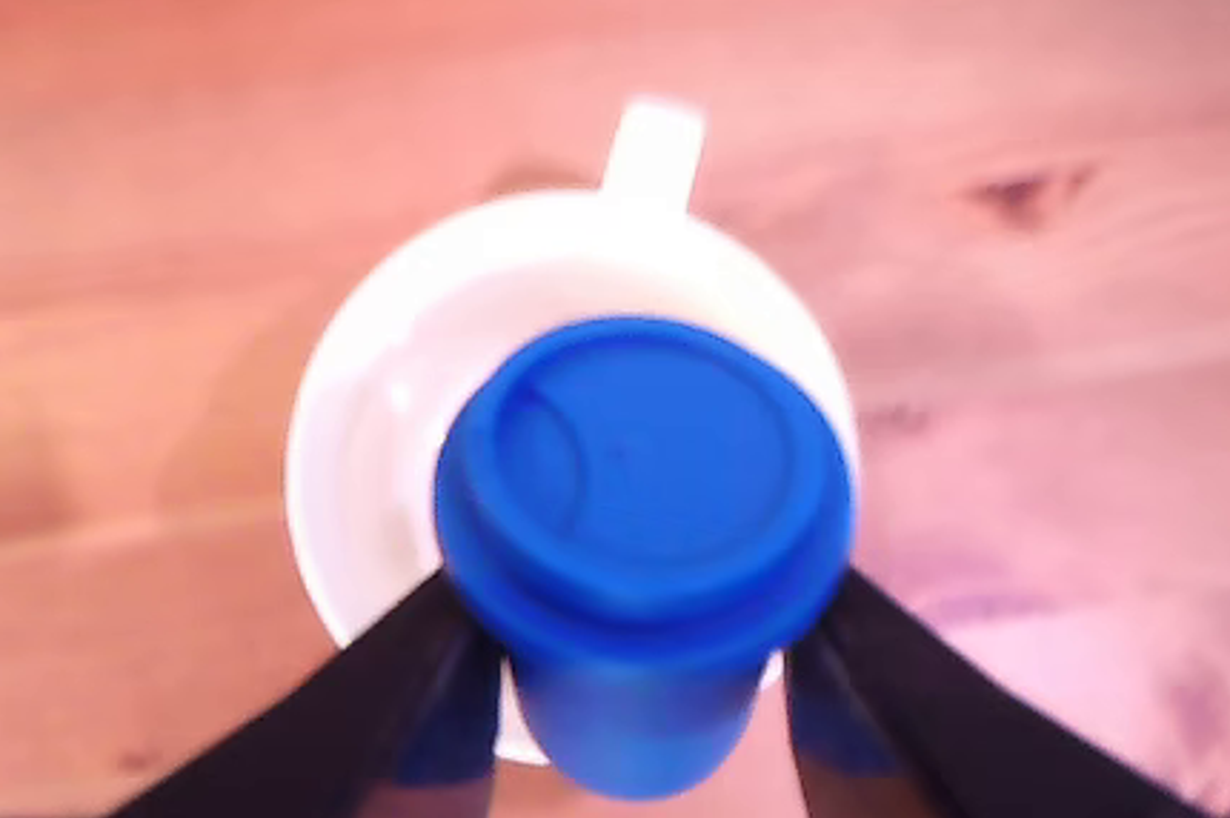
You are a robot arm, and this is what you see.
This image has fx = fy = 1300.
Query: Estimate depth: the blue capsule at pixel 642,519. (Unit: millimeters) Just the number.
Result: 95
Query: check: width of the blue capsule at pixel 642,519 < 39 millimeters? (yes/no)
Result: Yes.
